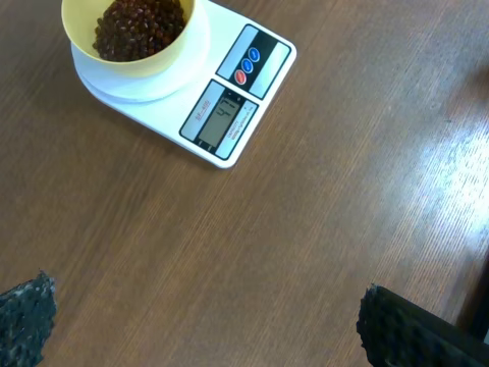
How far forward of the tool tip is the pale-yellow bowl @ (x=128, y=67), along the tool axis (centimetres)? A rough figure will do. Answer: around 23 cm
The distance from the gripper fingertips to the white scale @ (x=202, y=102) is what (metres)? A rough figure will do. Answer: around 0.26 m
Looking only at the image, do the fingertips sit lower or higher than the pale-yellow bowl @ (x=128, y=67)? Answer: lower
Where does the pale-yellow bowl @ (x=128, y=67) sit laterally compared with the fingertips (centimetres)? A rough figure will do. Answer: left: 7 cm
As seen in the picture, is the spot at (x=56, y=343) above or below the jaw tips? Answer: below
